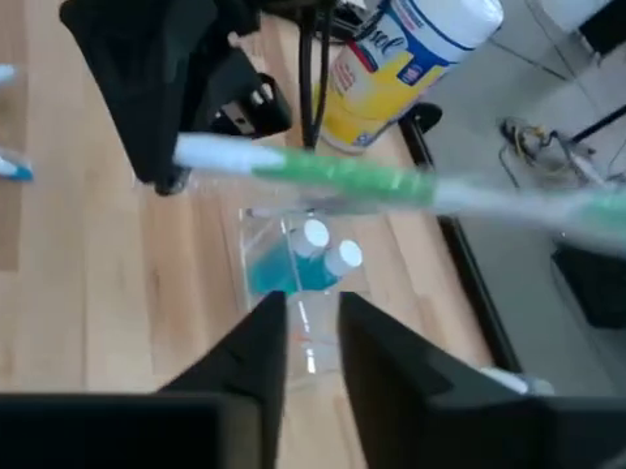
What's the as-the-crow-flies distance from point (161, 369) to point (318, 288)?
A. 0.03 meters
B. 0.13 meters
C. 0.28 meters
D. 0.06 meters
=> B
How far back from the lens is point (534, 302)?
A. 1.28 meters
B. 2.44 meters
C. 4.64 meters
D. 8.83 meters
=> B
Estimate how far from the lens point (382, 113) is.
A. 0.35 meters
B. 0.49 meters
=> B
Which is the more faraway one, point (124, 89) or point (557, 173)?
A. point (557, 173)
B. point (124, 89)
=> A
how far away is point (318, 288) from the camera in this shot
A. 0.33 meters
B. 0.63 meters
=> A
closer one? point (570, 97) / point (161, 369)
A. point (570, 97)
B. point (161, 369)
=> B
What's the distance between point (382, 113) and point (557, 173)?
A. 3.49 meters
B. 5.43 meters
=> A
